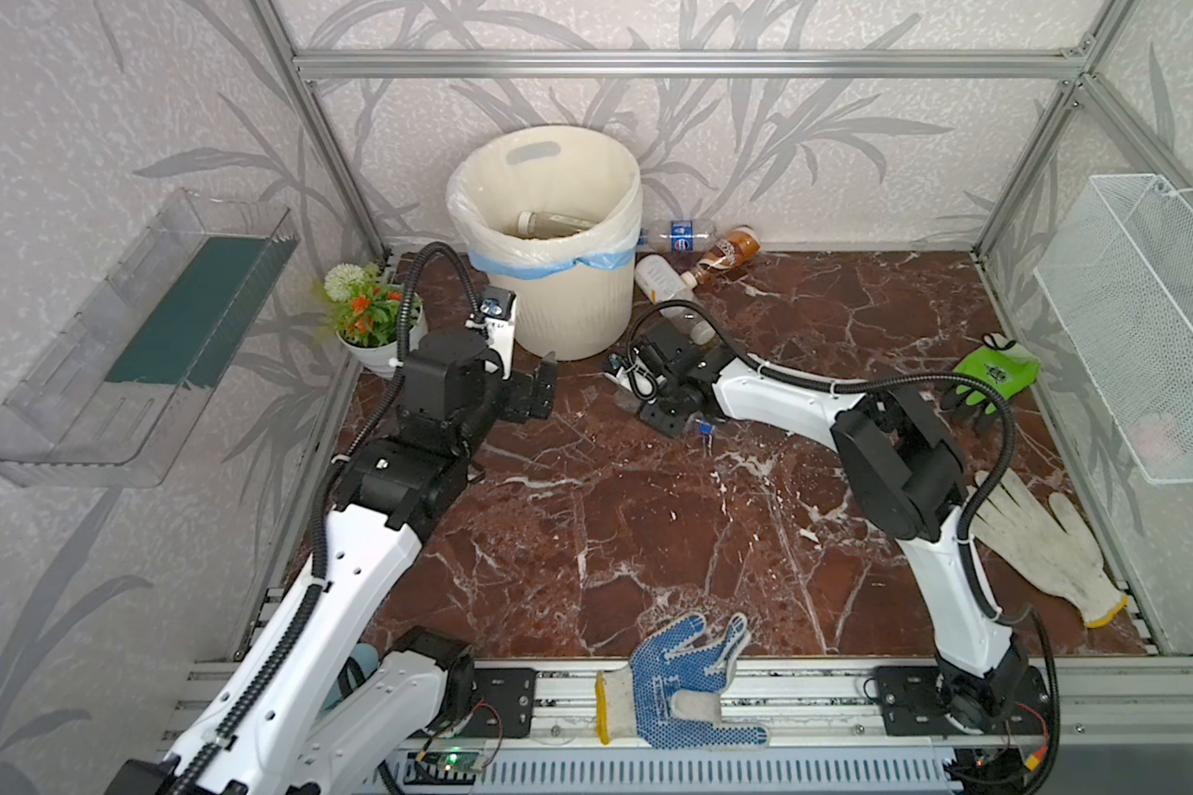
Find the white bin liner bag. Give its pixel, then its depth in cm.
(523, 202), 107.1 cm
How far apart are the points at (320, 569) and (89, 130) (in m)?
0.532
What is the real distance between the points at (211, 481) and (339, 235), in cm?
48.5
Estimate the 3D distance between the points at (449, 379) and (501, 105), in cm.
65.0
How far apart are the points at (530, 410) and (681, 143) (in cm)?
60.7
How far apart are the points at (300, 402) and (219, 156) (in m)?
0.394
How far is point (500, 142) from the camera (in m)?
0.985
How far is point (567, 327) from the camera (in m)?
0.993
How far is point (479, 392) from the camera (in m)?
0.570
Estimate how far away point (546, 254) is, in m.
0.844
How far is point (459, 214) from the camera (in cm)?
87.2
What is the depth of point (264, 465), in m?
0.931
